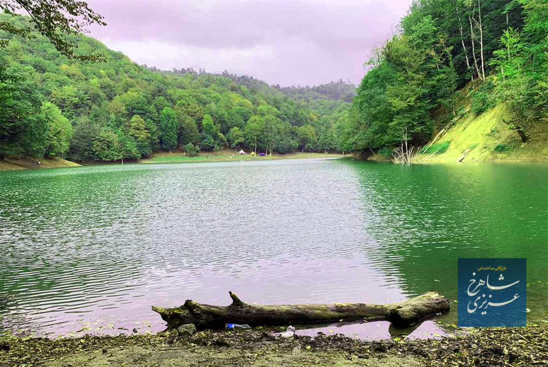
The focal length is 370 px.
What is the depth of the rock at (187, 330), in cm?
623.4
